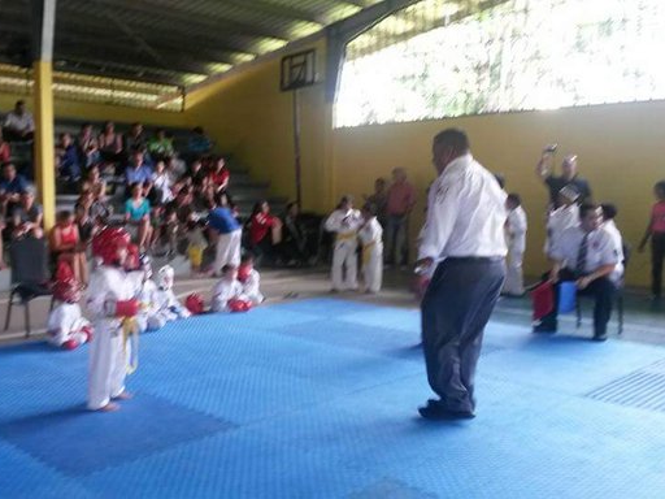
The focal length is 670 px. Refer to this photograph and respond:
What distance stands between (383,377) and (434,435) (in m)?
1.26

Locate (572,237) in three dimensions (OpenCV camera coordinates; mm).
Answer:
(2528, -130, 7232)

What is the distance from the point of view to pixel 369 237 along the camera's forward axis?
9645mm

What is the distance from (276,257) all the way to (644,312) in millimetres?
6577

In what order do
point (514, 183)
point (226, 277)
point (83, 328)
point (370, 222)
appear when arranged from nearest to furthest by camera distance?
point (83, 328) < point (226, 277) < point (370, 222) < point (514, 183)

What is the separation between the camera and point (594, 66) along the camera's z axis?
35.1ft

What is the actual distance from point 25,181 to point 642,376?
30.3 ft

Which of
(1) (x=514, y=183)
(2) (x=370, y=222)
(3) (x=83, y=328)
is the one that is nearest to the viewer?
(3) (x=83, y=328)

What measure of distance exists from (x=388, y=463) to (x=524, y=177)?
8.85 metres

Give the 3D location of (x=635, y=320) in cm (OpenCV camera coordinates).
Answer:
(348, 81, 790)

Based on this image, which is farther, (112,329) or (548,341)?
(548,341)

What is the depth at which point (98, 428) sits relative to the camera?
4.05m

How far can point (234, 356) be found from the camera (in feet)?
19.2

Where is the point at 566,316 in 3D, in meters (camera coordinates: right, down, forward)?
(2.76, 0.79, 8.07)

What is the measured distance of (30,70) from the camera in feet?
47.1

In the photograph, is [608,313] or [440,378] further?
[608,313]

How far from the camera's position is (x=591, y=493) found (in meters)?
3.36

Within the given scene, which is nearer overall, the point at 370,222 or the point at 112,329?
the point at 112,329

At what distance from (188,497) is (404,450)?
1.28 meters

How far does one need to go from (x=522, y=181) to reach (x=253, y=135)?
22.6ft

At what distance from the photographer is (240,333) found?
680cm

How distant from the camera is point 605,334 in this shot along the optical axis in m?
6.88

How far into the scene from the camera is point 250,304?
8.15 m
